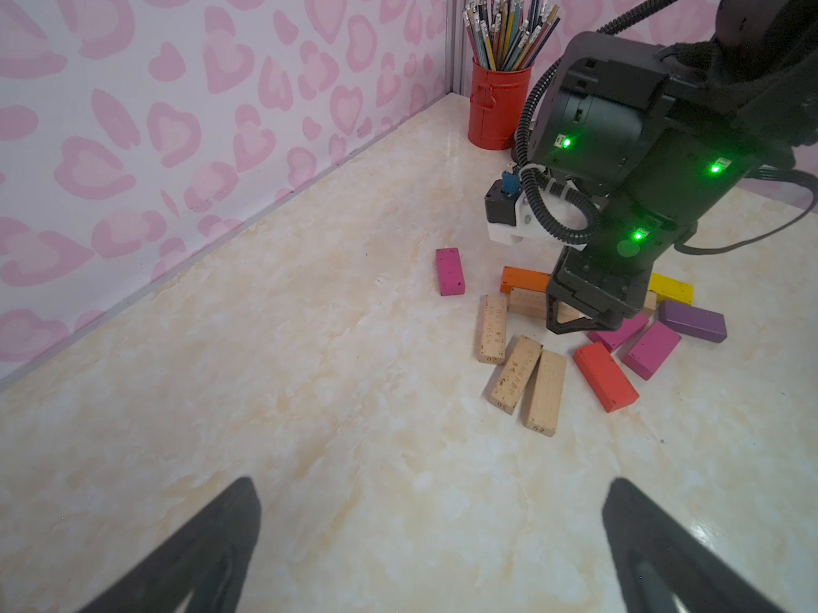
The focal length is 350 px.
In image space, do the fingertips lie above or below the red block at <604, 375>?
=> below
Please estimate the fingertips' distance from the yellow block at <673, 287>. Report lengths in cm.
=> 41.7
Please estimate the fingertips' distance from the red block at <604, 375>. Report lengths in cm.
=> 29.6
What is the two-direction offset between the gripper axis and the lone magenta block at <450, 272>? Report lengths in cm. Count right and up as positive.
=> 2.2, -8.0
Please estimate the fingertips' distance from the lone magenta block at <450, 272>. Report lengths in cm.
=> 33.3
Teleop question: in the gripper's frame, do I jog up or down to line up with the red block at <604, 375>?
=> down
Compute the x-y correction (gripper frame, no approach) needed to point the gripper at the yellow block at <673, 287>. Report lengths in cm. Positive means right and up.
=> 27.6, -8.8
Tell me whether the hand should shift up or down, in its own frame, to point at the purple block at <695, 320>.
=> down
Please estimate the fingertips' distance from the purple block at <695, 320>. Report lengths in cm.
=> 39.4
